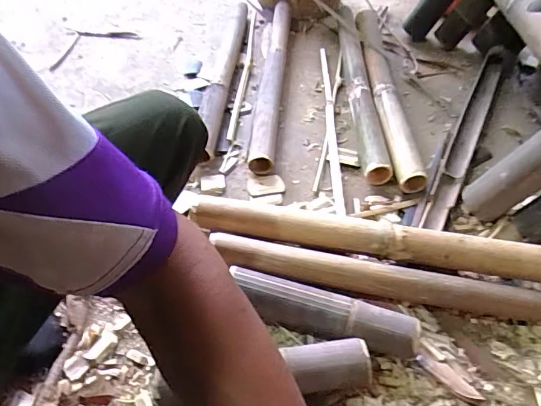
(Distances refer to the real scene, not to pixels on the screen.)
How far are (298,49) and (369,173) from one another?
49.0cm

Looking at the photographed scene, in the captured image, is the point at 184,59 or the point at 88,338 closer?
the point at 88,338

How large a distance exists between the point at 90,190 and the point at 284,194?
1.919ft

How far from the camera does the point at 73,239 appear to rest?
0.206 metres

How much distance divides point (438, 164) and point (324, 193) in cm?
22.9

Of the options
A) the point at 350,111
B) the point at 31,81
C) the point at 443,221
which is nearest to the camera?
the point at 31,81

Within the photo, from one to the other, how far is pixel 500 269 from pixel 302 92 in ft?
1.852

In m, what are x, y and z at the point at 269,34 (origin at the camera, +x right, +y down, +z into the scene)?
(-0.003, -0.453, 1.131)

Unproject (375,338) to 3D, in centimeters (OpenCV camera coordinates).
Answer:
(13.6, 17.6, 55.7)

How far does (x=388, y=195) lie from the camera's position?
773 millimetres

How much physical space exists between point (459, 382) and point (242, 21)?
96.6cm

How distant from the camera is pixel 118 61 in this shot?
1069 millimetres

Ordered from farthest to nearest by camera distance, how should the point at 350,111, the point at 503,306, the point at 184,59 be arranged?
the point at 184,59, the point at 350,111, the point at 503,306

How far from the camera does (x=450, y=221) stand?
739 millimetres

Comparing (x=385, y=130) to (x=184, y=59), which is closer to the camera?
(x=385, y=130)

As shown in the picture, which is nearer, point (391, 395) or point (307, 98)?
point (391, 395)

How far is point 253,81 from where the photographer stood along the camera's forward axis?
39.99 inches

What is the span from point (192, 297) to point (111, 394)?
377mm

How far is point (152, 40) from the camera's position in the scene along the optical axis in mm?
1114

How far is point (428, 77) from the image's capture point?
1.017m

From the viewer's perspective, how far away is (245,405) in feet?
0.808

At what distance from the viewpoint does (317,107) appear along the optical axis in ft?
3.108

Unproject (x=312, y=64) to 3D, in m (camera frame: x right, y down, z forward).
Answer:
(0.104, -0.349, 1.071)
